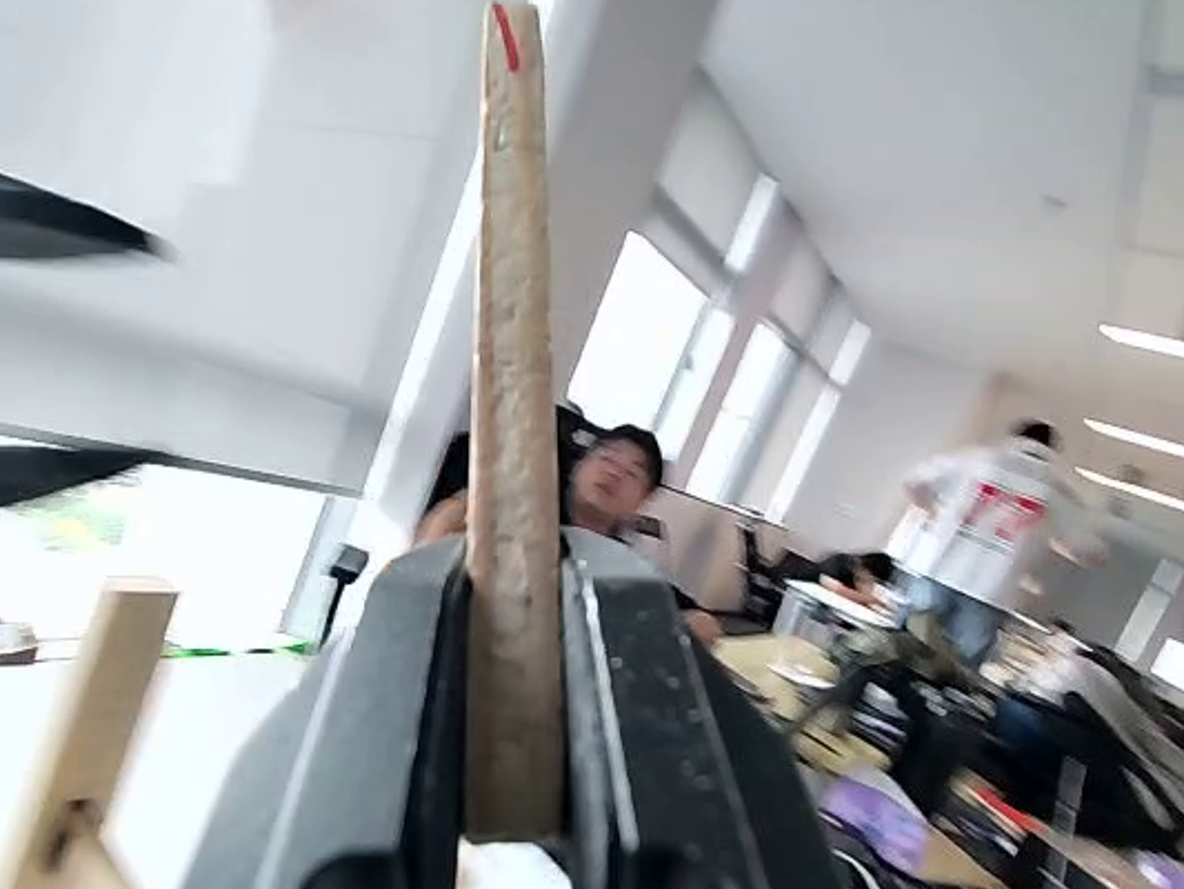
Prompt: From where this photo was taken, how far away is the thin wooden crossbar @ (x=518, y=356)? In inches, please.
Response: 3.7

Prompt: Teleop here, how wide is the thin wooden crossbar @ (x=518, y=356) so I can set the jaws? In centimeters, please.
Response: 1.1

